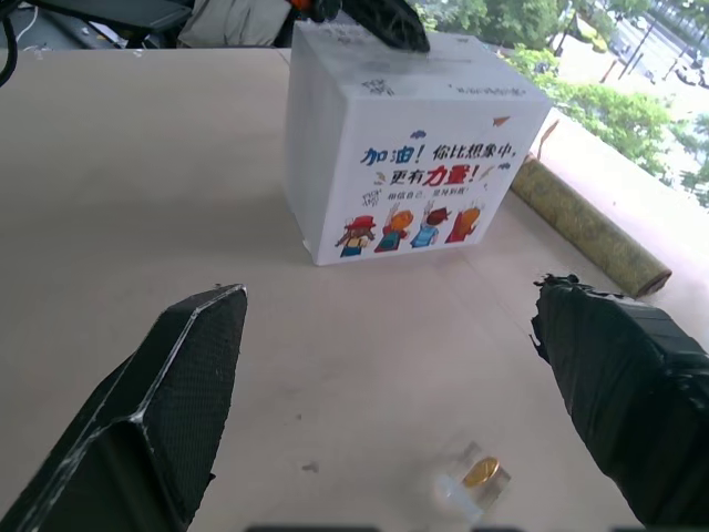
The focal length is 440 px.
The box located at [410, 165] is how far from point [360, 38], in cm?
approx. 11.2 cm
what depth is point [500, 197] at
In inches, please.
approx. 13.6 in
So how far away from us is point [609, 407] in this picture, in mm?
approx. 74 mm
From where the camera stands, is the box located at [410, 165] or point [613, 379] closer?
point [613, 379]
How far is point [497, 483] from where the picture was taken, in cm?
approx. 24.9 cm
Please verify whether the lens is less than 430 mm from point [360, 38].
yes
